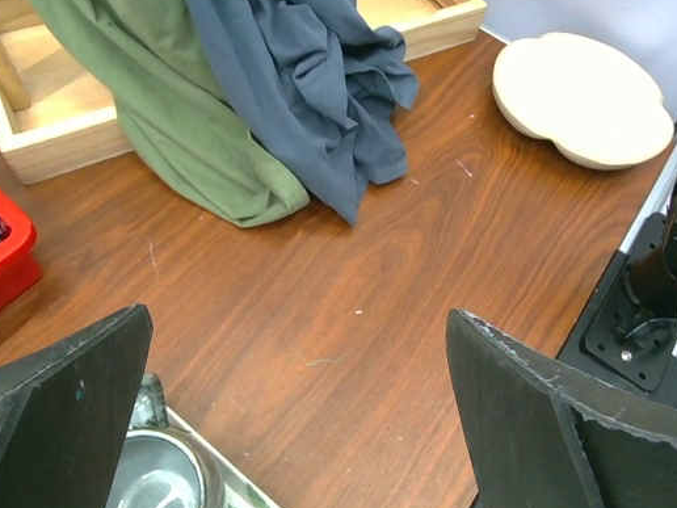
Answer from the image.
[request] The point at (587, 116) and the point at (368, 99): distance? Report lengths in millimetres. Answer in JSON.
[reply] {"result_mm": 268}
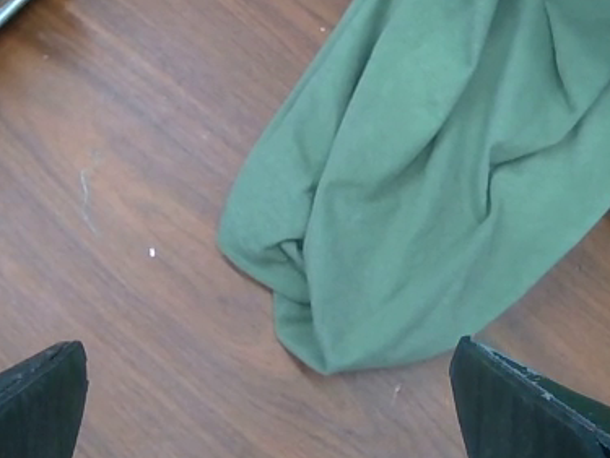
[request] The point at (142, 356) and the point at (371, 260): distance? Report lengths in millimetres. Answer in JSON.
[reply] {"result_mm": 145}
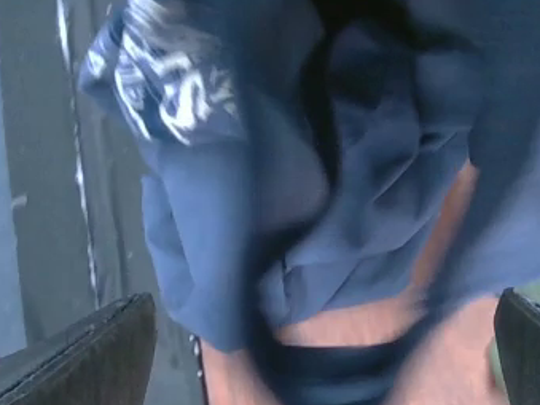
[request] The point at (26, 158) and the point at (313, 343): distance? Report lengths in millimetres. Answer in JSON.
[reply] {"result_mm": 226}
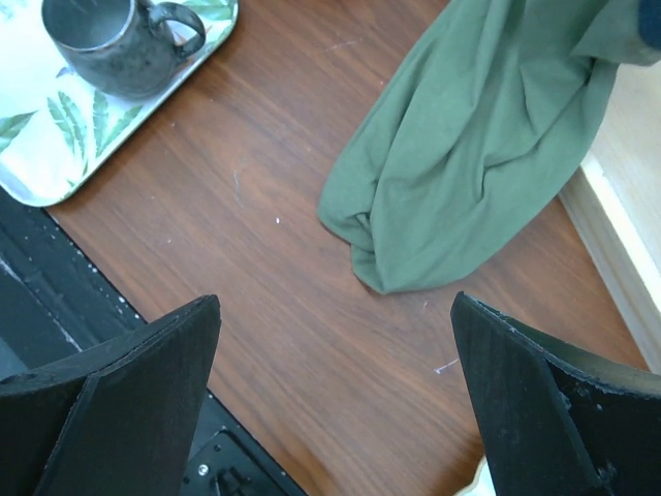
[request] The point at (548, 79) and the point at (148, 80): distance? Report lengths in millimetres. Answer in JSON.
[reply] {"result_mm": 356}
